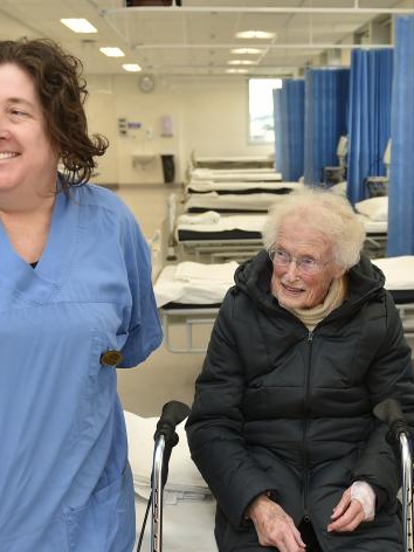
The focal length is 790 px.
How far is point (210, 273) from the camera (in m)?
4.402
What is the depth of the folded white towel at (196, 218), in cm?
694.1
